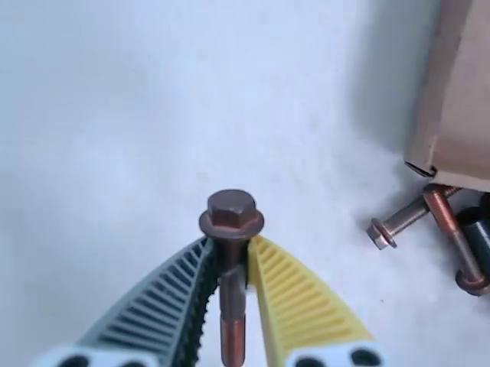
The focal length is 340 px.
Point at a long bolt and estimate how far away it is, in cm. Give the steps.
Location: (434, 196)
Edges: (428, 185), (477, 282)
Apparent span = √((477 - 428)² + (282 - 185)²) = 109 px
Actual span ≈ 6.4 cm
Depth = focal length · actual span / apparent span = 340 · 6.4 / 109 = 20.0 cm
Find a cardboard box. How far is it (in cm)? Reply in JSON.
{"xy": [449, 147], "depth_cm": 19.1}
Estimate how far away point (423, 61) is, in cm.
18.2
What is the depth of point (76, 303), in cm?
21.3
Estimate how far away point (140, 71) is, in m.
0.181
